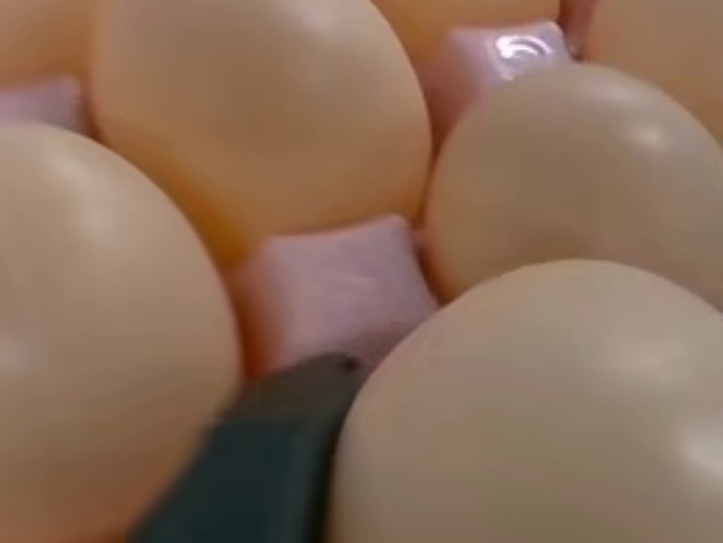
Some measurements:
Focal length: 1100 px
The camera sees the surface at [624, 477] at a depth of 2.5 inches.
The distance from the camera to the surface at [112, 18] is 4.9 inches.
Compared with the surface at [139, 425], the surface at [256, 29] is farther from the lens by 0.8 inches.
As for the surface at [1, 367] and the surface at [668, 123], the farther away is the surface at [668, 123].
The photo places the surface at [524, 278] at a depth of 3.1 inches.
The actual distance between the surface at [139, 425] and the surface at [256, 29] is close to 1.8 inches.
